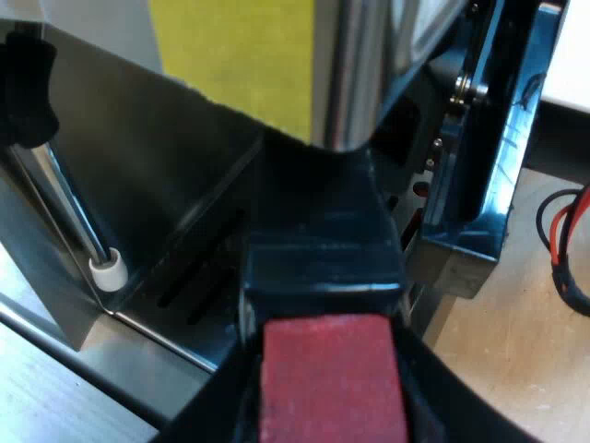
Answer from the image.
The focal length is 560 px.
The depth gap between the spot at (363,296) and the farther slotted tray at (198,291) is 17.5 cm.
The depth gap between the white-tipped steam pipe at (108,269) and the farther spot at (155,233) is 3.8 cm.
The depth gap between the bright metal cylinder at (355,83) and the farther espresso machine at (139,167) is 15.2 cm.
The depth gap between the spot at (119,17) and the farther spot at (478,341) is 22.5 cm.
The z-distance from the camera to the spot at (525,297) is 32.7 cm.
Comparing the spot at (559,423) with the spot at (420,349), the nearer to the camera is the spot at (420,349).
